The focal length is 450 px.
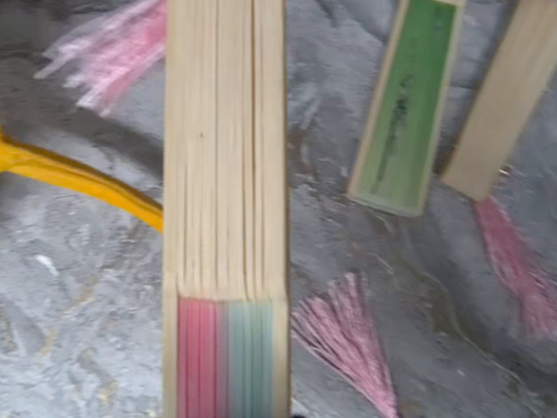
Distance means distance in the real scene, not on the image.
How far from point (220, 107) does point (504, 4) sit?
0.219 metres

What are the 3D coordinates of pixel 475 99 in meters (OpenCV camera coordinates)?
(0.096, -0.051, 0.232)

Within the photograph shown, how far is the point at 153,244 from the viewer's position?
8.82 inches

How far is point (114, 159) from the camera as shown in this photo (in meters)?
0.231

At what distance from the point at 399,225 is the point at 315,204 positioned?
0.043 m

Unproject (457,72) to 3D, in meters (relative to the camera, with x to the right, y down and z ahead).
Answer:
(0.090, -0.065, 0.237)

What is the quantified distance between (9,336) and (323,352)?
158 mm

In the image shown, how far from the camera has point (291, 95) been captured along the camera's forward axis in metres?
0.238

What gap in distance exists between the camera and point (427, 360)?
0.219m

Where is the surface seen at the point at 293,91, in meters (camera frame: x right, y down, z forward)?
(0.007, -0.059, 0.238)

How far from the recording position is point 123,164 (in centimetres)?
23.1

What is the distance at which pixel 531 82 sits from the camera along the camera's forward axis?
23.0 cm

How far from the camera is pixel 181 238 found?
8.5cm

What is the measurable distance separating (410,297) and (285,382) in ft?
0.503

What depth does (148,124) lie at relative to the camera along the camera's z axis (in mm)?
234

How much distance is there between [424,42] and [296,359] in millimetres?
161

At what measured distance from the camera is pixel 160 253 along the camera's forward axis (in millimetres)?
224

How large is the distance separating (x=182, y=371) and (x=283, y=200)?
3.6 cm
